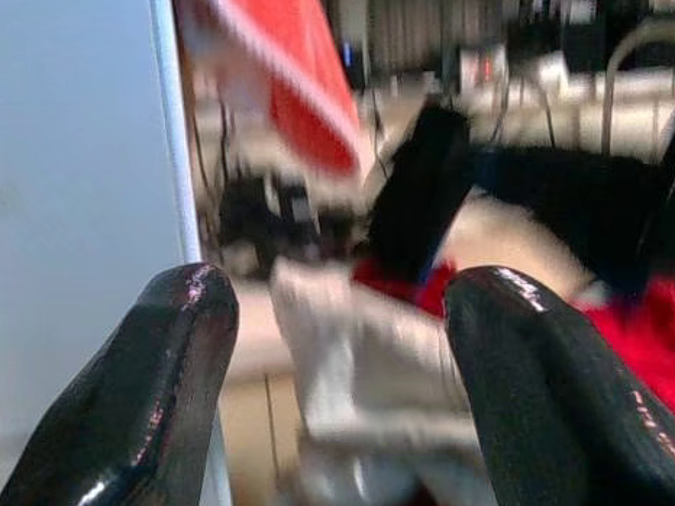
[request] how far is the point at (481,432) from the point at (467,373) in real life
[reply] 1.0 cm
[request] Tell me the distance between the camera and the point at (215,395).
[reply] 8.7 cm
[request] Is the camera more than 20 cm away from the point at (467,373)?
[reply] no
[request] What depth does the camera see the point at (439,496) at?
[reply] 36.8 cm
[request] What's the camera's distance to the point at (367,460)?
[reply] 39.0 cm
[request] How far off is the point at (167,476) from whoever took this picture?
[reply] 6.2 cm
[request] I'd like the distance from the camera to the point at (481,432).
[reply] 9.3 cm
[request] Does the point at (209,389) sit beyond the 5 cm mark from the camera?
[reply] yes
